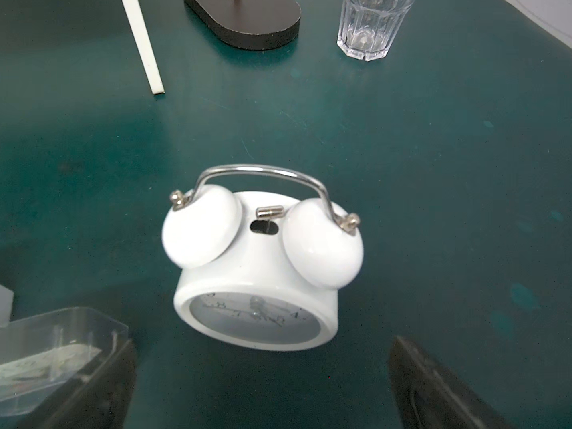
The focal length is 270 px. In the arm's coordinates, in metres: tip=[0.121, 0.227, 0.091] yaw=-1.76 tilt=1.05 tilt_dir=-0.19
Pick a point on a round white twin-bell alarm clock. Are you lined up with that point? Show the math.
Round white twin-bell alarm clock: at (266, 251)
Where the gripper would land, going straight down: (260, 376)
Offset right in the picture: about 0.000 m
Offset up in the picture: about 0.035 m
Picture right, in the arm's axes = (cos(yaw), sin(yaw)) = (cos(-1.76), sin(-1.76)) = (-0.188, -0.982)
Picture up, in the arm's axes = (-sin(yaw), cos(yaw)) = (0.982, -0.188)
Move = offset right * picture right + offset up * picture up = 0.000 * (-0.188, -0.982) + 0.035 * (0.982, -0.188) = (0.034, -0.007) m
New position = tip + move = (0.121, 0.227) + (0.034, -0.007) = (0.155, 0.220) m
Distance to move = sqrt(0.034^2 + (-0.007)^2) = 0.035 m
Lined up (within 0.02 m)? 0.035 >= 0.02, so no
